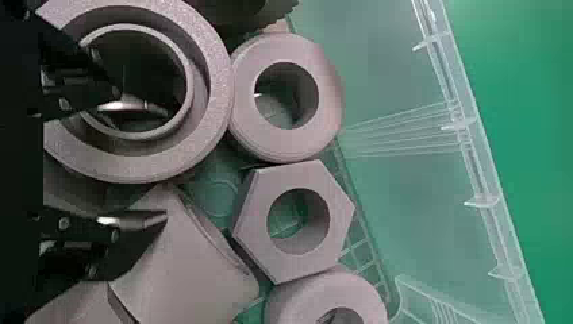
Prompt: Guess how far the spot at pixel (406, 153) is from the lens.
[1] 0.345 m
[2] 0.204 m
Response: [2] 0.204 m

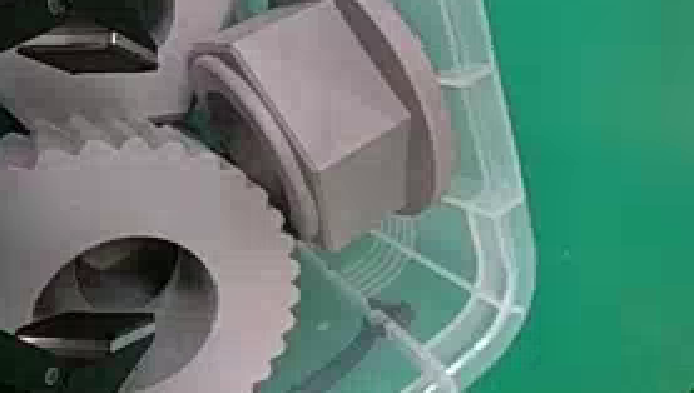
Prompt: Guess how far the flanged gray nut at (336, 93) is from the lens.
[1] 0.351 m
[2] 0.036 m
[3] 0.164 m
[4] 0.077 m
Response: [3] 0.164 m

